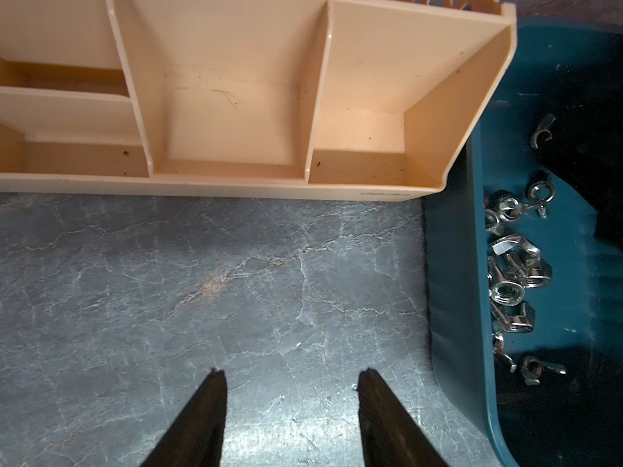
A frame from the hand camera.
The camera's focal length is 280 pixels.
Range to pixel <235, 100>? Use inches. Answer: Maybe 6.3in.
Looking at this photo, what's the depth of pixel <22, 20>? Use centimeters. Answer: Depth: 11.1cm.
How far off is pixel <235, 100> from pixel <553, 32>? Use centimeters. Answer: The distance is about 19.3cm.
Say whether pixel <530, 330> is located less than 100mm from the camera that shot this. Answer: no
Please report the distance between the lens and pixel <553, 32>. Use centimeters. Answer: Around 17.4cm.
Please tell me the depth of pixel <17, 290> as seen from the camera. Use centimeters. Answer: It's 16.0cm away.
